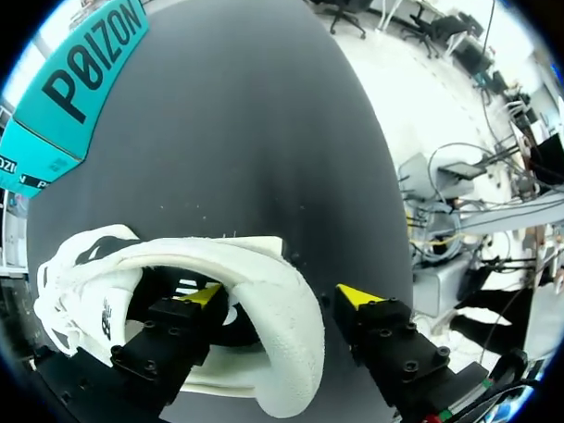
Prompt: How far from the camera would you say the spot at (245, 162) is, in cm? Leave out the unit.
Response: 17.0

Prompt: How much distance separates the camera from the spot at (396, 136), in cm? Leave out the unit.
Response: 104.0

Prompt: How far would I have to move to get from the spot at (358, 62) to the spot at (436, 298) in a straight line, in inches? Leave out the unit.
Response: 68.0

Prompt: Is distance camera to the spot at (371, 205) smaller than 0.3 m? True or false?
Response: true

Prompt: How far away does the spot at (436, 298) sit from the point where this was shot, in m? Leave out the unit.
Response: 0.597

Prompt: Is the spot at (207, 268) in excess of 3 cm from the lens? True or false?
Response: true

